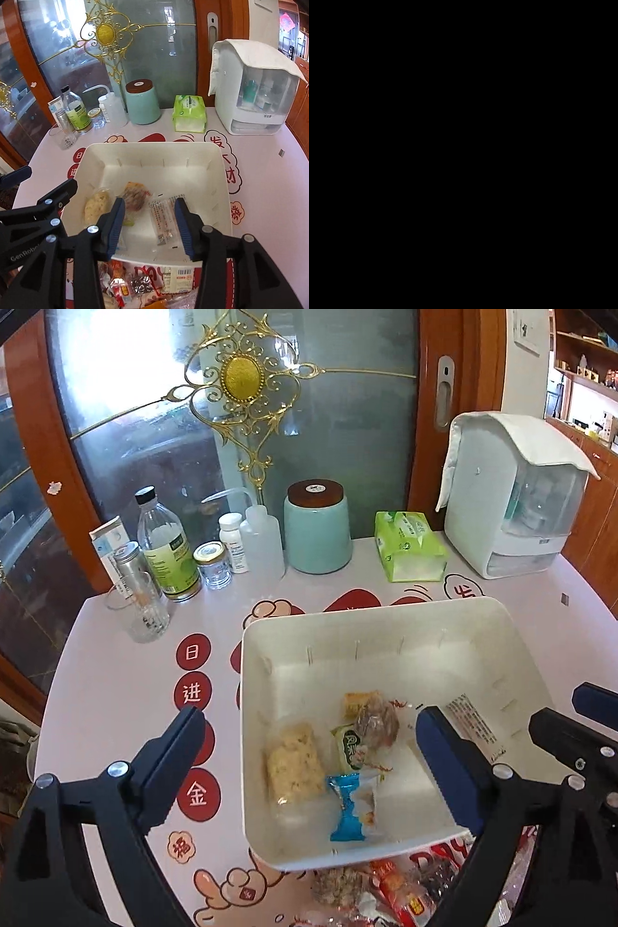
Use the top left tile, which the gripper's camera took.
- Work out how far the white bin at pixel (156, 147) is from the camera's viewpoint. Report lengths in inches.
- 12.8in
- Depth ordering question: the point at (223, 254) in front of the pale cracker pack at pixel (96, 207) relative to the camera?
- yes
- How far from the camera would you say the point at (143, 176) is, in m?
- 0.368m
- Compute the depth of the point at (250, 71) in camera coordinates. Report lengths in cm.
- 27.0cm
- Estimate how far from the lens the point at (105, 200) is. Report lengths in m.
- 0.308m
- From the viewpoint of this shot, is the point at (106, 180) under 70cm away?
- yes
